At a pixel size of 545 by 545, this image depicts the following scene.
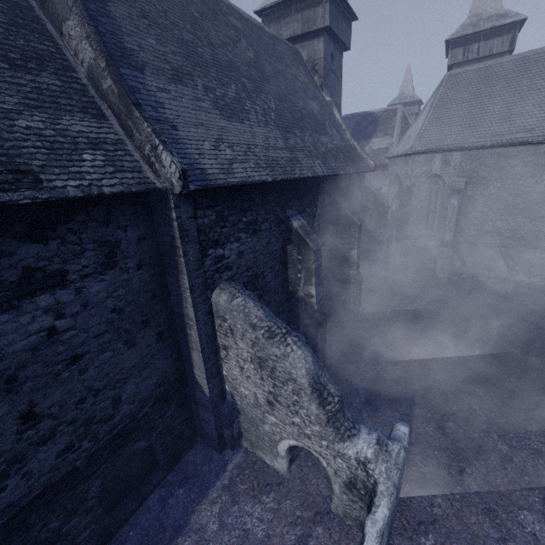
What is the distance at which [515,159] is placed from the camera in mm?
14047

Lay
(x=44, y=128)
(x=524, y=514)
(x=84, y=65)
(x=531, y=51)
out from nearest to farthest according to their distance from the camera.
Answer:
(x=44, y=128) < (x=84, y=65) < (x=524, y=514) < (x=531, y=51)

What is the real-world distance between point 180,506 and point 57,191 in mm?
7079

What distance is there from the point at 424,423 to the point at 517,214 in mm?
13337

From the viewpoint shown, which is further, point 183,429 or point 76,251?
point 183,429

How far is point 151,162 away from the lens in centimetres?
509

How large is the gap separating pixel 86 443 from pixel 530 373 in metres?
13.1

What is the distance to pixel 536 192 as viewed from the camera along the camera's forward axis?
13.9m

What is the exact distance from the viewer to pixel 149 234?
5.56m

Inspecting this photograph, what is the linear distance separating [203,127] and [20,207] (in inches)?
158

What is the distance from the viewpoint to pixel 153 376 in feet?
20.2

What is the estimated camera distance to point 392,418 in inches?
320

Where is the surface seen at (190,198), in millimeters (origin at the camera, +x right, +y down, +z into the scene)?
(-1654, -1482, 5484)

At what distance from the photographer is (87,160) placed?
430 cm

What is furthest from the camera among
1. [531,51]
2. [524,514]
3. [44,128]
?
[531,51]

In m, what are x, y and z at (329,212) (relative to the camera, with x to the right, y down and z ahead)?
(2.49, -2.60, 11.82)

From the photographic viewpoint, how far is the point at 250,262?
7469 mm

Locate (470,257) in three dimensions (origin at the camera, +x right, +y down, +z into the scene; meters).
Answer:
(11.98, -0.90, 16.48)

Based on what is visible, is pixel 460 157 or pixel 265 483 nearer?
pixel 265 483

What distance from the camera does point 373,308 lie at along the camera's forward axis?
14.5 metres

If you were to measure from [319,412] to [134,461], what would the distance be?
15.4 ft

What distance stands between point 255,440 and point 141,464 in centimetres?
282
